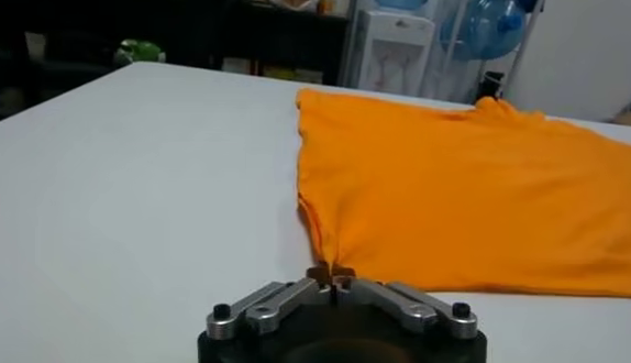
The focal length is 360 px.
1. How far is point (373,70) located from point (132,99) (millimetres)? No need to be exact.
1366
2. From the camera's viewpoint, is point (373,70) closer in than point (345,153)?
nope
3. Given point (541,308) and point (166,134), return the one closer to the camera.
point (541,308)
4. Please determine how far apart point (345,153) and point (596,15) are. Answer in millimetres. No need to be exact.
2297
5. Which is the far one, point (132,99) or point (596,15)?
point (596,15)
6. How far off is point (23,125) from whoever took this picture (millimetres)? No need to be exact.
360
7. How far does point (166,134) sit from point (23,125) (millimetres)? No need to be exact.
138
